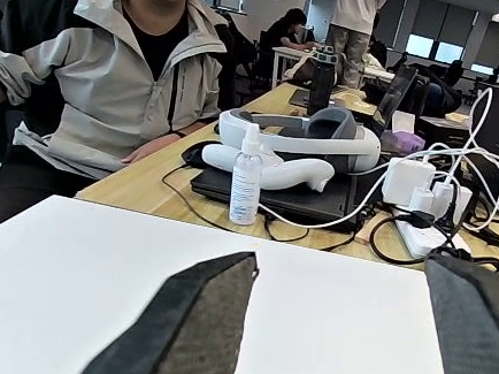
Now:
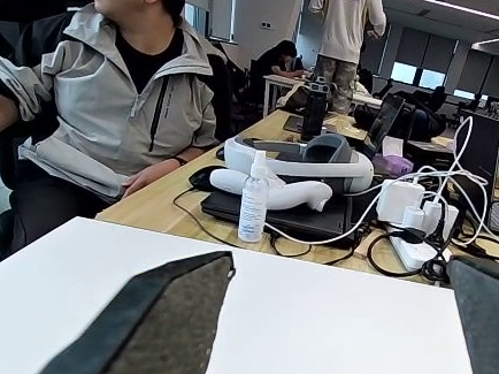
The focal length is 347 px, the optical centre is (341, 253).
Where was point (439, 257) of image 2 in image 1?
[448, 243]
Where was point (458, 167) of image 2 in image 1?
[473, 145]
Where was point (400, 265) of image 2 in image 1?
[405, 251]
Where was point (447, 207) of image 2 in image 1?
[460, 189]
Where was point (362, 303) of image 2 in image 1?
[361, 293]
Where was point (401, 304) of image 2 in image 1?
[404, 295]
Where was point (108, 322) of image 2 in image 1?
on the gripper
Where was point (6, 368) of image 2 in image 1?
out of view
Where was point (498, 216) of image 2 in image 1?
out of view
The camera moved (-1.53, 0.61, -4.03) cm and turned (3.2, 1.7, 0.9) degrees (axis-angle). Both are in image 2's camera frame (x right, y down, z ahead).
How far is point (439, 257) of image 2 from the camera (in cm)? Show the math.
In image 1: (448, 243)
Lens distortion: small
Corrected for the turn = (448, 243) rotated by (-3.2, -1.7, -0.9) degrees = (437, 261)
Parallax in y = 261 − 257 = 4 px, too small to triangulate
Depth by eye ≈ 55.8 cm
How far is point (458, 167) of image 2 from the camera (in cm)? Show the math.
In image 1: (473, 145)
Lens distortion: small
Corrected for the turn = (473, 145) rotated by (-3.2, -1.7, -0.9) degrees = (458, 165)
Parallax in y = 165 − 167 = -2 px, too small to triangulate
Depth by eye ≈ 74.4 cm
